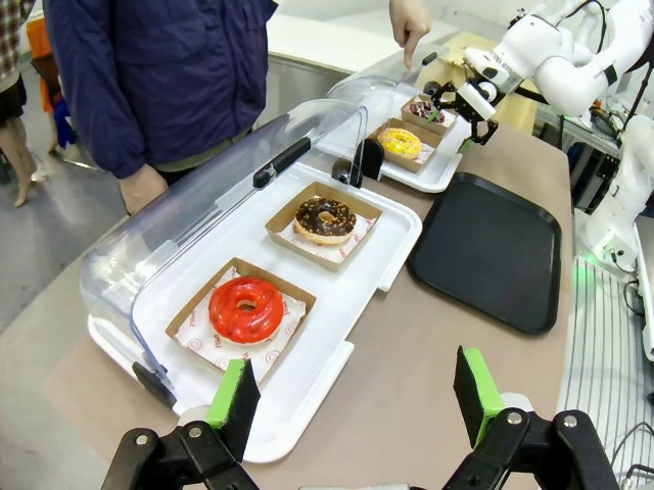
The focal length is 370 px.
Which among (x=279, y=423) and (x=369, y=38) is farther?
(x=369, y=38)

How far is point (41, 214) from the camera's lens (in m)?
1.82

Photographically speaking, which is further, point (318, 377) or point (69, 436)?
point (69, 436)

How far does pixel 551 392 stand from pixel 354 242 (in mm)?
368

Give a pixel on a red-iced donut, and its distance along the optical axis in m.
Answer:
(246,309), 0.442 m

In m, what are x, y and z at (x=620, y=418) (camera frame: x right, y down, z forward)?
(0.604, 0.344, 0.528)

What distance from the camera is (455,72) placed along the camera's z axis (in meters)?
1.13

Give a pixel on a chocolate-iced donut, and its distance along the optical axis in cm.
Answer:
(324, 216), 56.6 cm

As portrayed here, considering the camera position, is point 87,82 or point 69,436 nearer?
point 87,82

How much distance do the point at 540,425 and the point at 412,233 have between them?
0.50 m

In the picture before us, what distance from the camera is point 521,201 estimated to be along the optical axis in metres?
0.70

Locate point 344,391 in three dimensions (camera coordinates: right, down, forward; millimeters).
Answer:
(21, 165, 411)

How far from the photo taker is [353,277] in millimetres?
524

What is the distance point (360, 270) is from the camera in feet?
1.75

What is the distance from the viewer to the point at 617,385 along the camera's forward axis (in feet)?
1.88

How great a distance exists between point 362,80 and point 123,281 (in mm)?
805

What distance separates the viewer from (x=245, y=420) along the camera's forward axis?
11.6 cm

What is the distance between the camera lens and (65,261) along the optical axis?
162.6cm

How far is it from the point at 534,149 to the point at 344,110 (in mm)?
682
